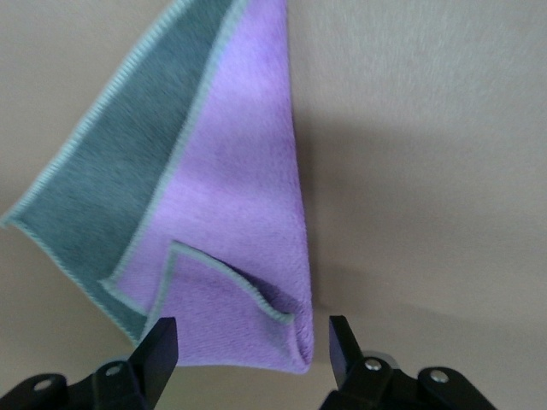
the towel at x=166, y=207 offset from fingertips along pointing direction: 4.2 cm
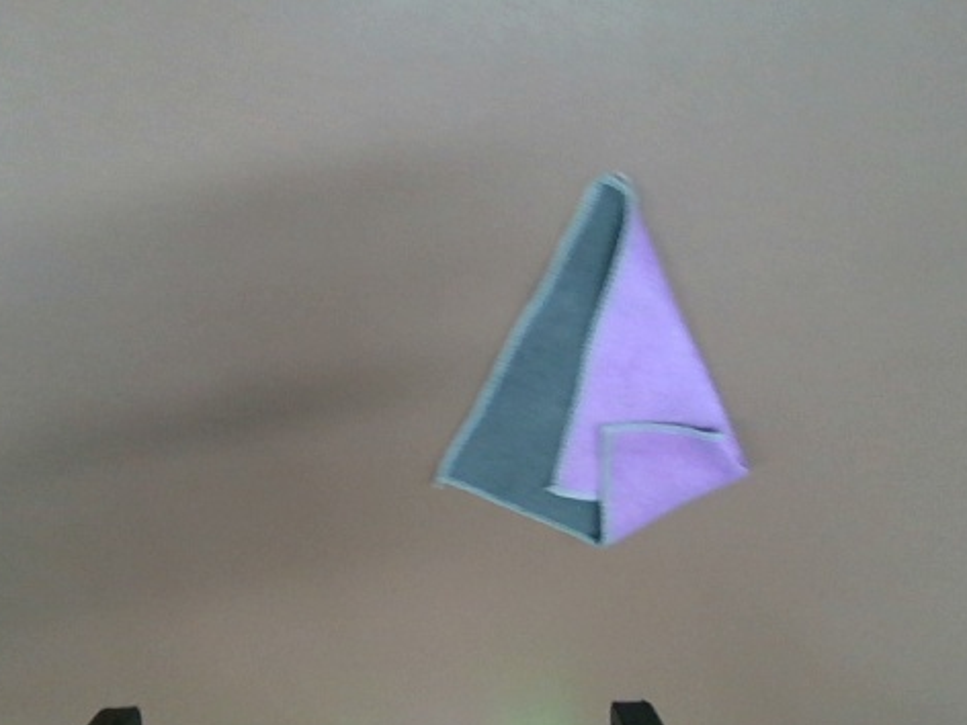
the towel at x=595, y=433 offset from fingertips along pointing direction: 40.1 cm
